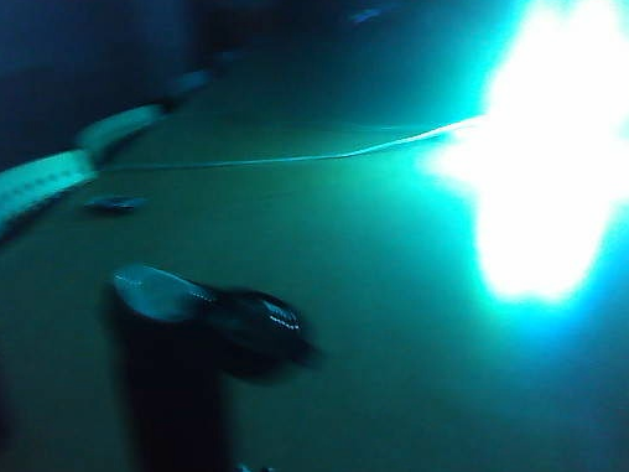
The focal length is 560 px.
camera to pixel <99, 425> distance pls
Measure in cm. ~51.8 cm
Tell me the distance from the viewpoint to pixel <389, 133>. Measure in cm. ~154.3 cm
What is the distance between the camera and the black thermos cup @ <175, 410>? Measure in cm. ~30.9 cm
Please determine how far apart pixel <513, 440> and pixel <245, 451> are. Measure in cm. ~22.9 cm
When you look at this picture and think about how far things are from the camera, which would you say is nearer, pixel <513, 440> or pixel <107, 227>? pixel <513, 440>
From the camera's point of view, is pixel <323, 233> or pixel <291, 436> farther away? pixel <323, 233>
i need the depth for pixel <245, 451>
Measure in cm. ~47.9 cm
